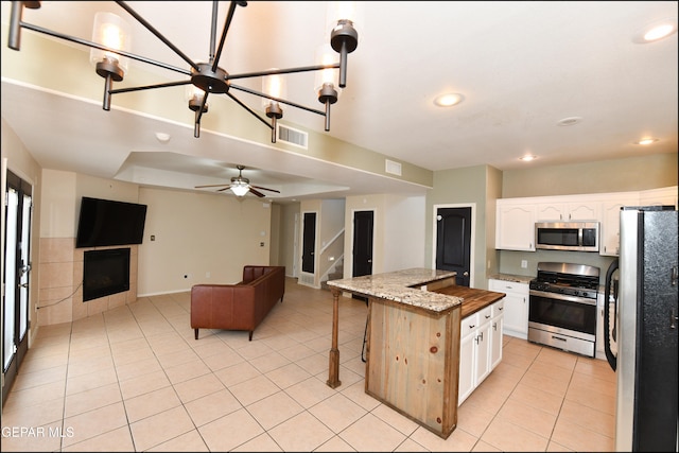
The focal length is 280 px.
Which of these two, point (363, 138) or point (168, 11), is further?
point (363, 138)

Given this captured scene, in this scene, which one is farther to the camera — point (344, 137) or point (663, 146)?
point (344, 137)

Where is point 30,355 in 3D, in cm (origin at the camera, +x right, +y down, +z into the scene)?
(-334, 140, 300)

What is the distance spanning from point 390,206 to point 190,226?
14.8 ft

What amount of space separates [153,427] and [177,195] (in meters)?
5.15

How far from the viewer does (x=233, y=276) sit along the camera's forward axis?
7.02 meters

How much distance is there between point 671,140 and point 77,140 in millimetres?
3938

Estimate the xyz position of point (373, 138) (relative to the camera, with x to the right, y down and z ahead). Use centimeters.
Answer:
(40, -101, 319)

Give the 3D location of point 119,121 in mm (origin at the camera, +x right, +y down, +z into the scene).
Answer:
(-1600, -763, 2014)

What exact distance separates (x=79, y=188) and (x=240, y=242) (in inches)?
134

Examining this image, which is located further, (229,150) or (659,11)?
(229,150)

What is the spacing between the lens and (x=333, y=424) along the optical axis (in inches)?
80.7

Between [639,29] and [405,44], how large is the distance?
46.1 inches

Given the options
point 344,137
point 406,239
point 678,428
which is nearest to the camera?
point 678,428

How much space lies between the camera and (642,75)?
1.76 m

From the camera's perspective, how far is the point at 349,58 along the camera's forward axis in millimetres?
1780

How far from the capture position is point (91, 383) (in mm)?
2510

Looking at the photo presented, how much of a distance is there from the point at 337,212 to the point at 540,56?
5.79 meters

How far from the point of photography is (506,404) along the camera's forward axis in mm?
2330

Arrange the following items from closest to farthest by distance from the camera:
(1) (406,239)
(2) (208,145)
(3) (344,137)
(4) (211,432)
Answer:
(4) (211,432), (2) (208,145), (3) (344,137), (1) (406,239)

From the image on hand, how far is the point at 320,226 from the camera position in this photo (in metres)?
6.95

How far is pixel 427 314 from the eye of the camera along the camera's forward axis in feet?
6.86

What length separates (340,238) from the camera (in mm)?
7324
